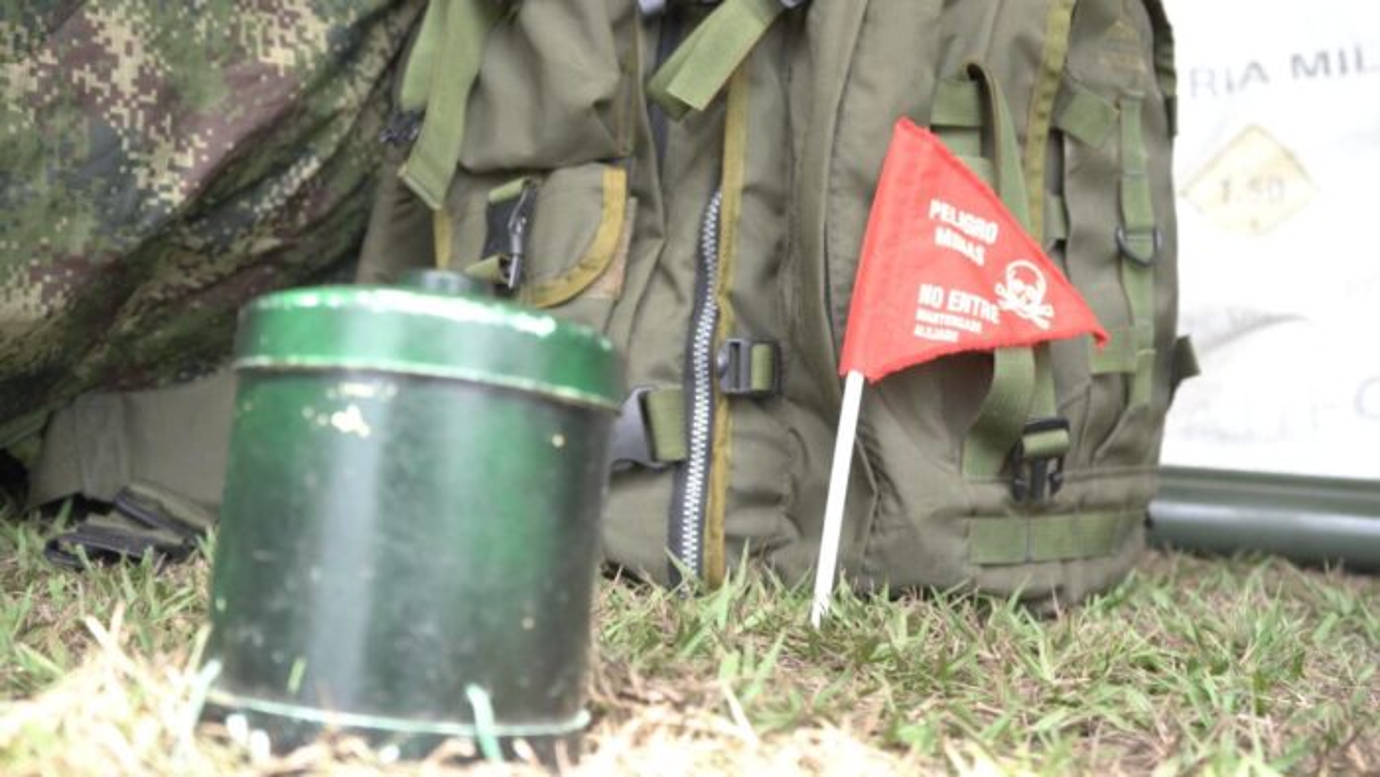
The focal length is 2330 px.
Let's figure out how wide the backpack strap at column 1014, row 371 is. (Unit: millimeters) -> 27 mm
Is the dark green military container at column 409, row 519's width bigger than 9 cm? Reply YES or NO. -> YES
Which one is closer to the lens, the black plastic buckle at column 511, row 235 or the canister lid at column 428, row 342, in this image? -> the canister lid
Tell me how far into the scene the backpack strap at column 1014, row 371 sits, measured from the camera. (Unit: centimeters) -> 119.8 cm
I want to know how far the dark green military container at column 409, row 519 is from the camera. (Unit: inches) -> 34.2 in
